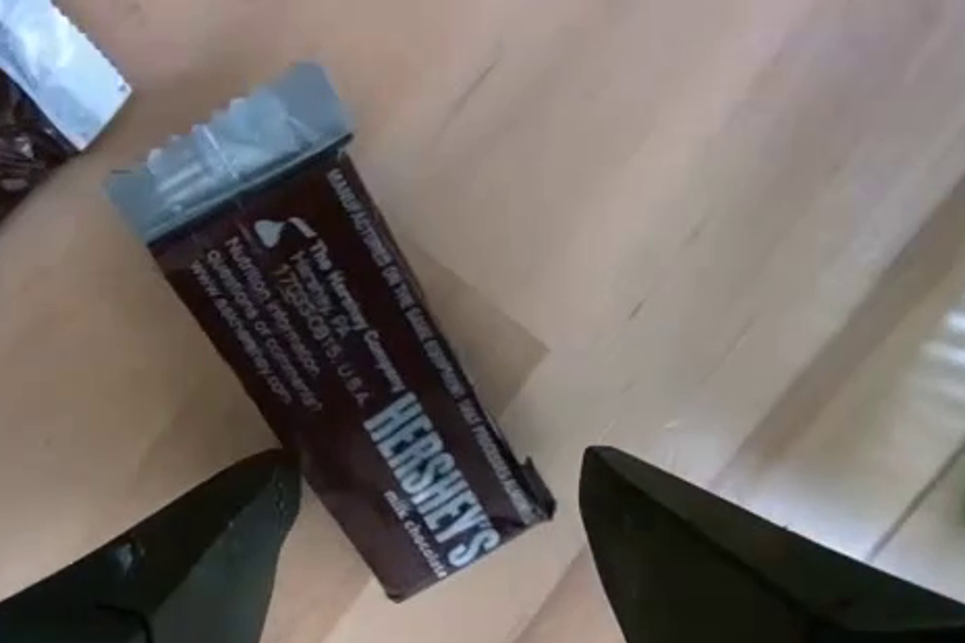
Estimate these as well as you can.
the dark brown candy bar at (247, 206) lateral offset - Left by 28 mm.
